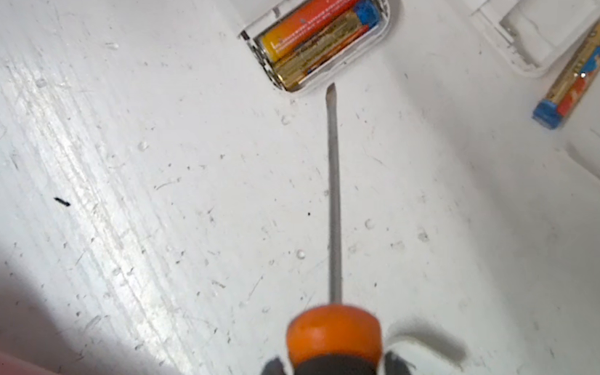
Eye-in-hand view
Relative to pixel 529,29, pixel 197,178 is further back by 0.029 metres.
distance from pixel 476,92 to pixel 541,192 is roughly 0.044 metres
Seen from the camera, pixel 321,272 lies at a depth of 0.197 metres.
The segment joining pixel 269,248 and pixel 197,178 has a length of 0.037 metres.
Measured from the camera, pixel 541,192 is 0.187 metres away.
Measured from the camera, pixel 269,248 is 0.197 metres away.
